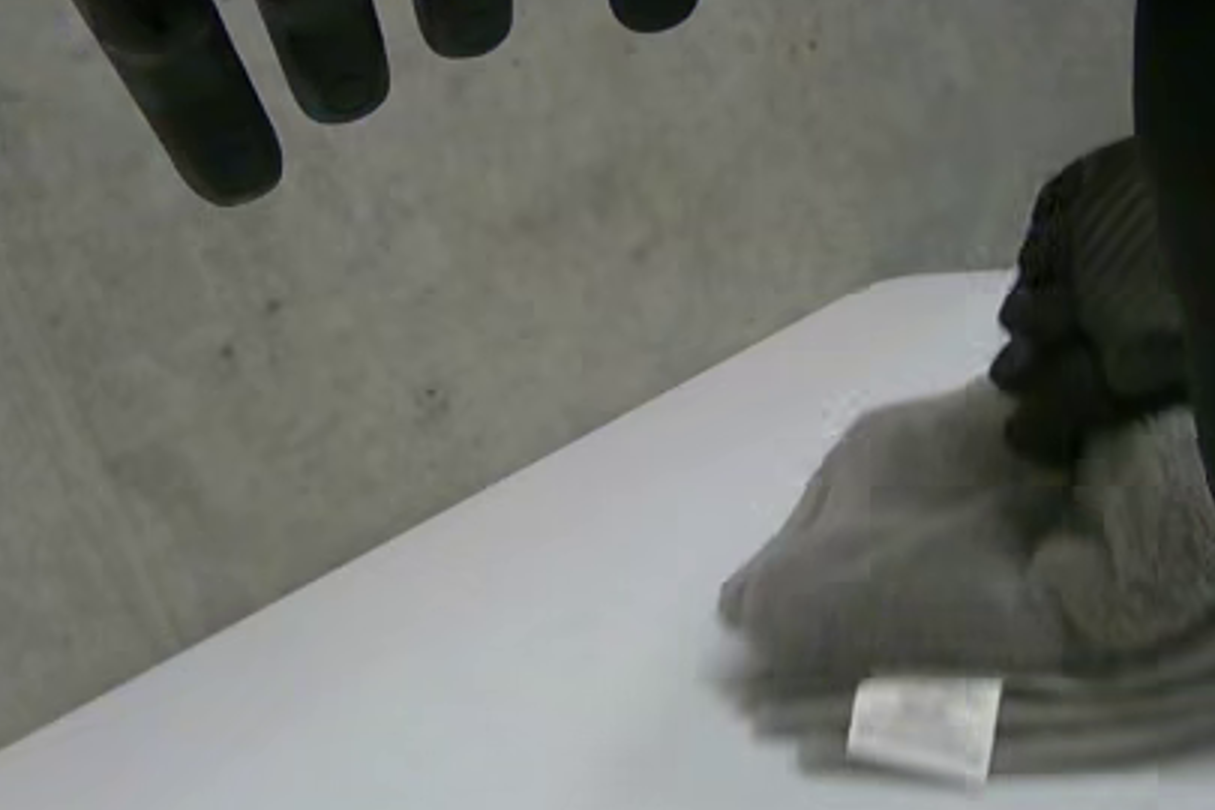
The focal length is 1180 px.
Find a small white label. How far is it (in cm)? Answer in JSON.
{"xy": [928, 724], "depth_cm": 39.0}
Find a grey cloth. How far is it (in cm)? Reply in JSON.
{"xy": [1087, 580], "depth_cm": 37.5}
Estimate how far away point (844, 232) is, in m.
1.020
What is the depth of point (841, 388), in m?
0.776
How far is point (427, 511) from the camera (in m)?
0.789
